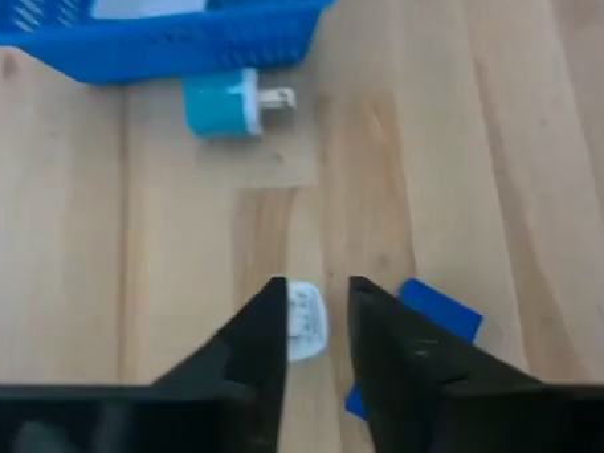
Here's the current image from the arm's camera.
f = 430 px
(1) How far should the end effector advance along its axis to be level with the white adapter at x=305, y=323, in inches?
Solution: 1.9in
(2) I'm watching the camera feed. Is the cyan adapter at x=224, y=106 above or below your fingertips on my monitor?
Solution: Above
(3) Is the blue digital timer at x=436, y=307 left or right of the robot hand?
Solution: Right
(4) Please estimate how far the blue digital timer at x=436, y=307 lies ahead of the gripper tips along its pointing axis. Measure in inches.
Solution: 2.6in
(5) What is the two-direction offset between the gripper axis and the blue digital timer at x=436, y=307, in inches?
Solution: Right: 2.3in, down: 1.8in
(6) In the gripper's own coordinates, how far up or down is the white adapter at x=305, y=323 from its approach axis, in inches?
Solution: Down: 1.6in
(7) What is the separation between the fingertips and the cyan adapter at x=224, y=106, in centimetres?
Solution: 11.8cm
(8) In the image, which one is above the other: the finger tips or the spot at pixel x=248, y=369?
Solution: The finger tips
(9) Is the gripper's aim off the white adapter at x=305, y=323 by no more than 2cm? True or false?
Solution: False
